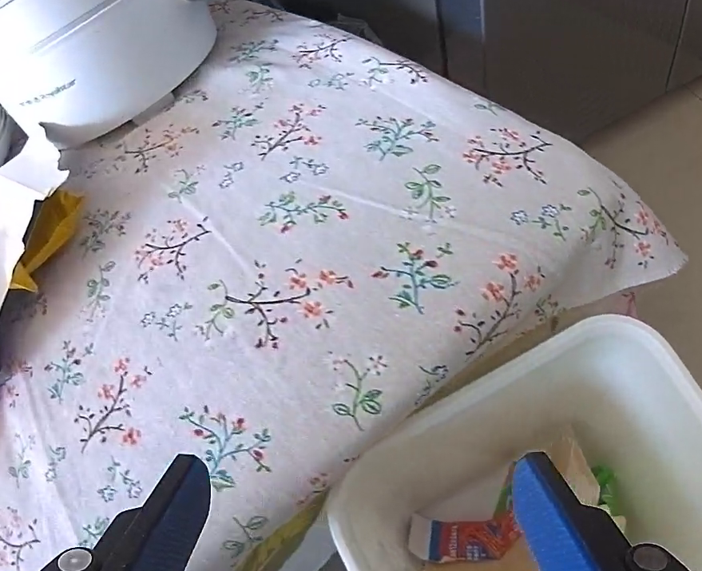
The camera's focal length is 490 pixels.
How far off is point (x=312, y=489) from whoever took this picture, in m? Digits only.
0.212
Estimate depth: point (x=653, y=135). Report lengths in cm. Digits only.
66.6
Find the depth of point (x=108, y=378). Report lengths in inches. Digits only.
10.1
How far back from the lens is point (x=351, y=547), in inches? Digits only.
9.1
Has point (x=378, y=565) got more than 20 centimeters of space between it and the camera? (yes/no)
yes
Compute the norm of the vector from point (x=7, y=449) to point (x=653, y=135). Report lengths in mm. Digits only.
898
